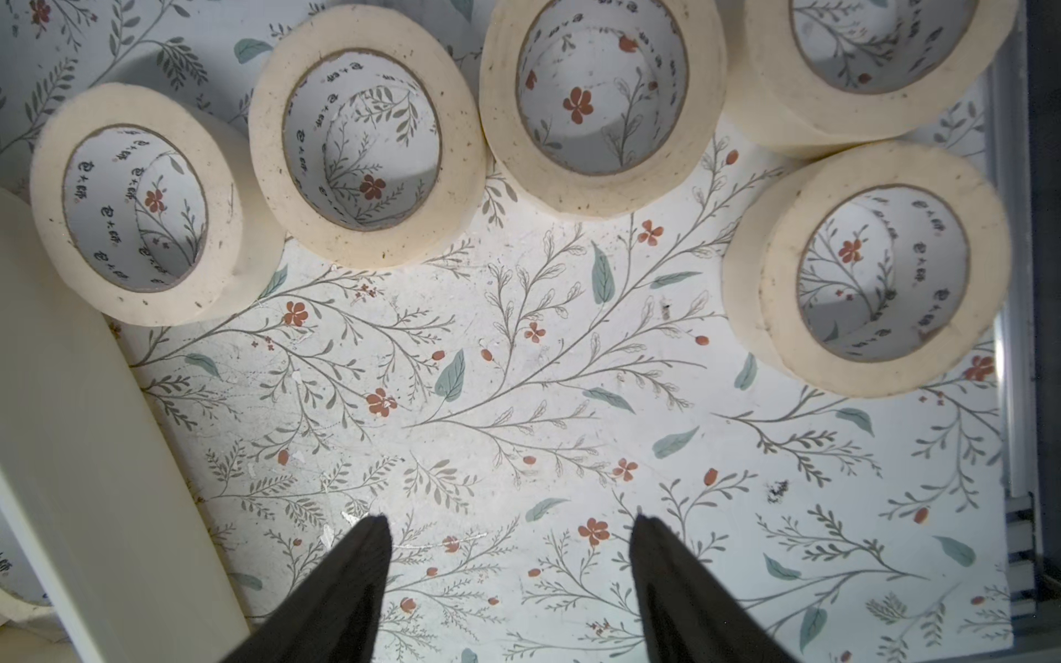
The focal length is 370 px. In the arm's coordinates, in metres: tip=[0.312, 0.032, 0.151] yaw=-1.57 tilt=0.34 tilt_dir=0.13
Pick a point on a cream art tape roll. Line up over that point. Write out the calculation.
Cream art tape roll: at (867, 261)
Going straight down, the gripper lands at: (529, 380)
Gap right in the picture ≈ 0.200 m
Gap up in the picture ≈ 0.072 m
Picture right, in the arm's axes = (cos(yaw), sin(yaw)) = (cos(-1.57), sin(-1.57)) = (0.001, -1.000)
Picture up, in the arm's axes = (-sin(yaw), cos(yaw)) = (1.000, 0.001)
Move = gap right · picture right + gap up · picture up = 0.200 · (0.001, -1.000) + 0.072 · (1.000, 0.001) = (0.072, -0.200) m
Target = tip + move = (0.312, 0.032) + (0.072, -0.200) = (0.384, -0.168) m
Distance to move = √(0.072² + (-0.200)²) = 0.213 m
Lined up already (within 0.02 m)? 0.213 ≥ 0.02, so no
